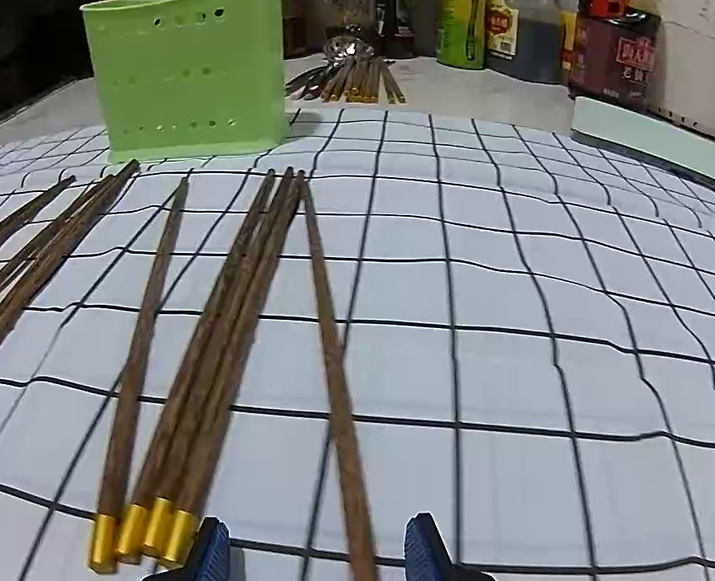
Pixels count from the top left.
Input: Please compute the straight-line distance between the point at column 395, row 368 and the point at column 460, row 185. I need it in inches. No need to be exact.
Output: A straight line from the point at column 395, row 368 to the point at column 460, row 185 would be 7 in long.
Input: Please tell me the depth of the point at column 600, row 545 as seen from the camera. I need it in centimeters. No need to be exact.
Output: The point at column 600, row 545 appears at a camera distance of 12 cm.
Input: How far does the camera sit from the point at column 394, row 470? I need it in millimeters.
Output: The point at column 394, row 470 appears at a camera distance of 139 mm.
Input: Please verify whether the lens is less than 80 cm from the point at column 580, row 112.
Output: Yes
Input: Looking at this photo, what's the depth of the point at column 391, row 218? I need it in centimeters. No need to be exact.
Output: Looking through the camera, the point at column 391, row 218 is about 27 cm away.
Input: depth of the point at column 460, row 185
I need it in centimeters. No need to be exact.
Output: The point at column 460, row 185 lies at roughly 30 cm from the camera.
